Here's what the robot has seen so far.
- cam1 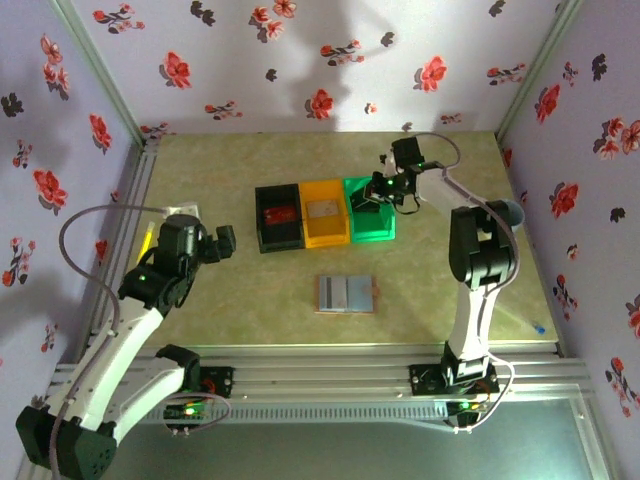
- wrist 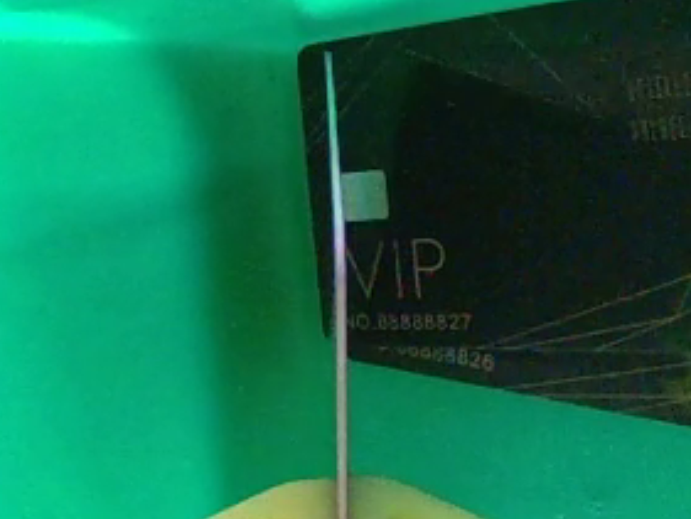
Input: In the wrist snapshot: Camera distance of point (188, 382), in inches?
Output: 5.7 inches.
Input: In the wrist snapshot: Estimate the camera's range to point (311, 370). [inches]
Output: 6.7 inches.
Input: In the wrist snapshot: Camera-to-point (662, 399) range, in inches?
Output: 5.8 inches.
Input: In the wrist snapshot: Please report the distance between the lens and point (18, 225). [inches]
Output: 4.8 inches.
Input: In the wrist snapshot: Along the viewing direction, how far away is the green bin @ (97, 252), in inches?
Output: 5.2 inches.
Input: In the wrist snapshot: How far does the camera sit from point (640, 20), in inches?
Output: 5.4 inches.
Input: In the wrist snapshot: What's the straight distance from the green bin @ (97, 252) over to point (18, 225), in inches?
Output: 0.5 inches.
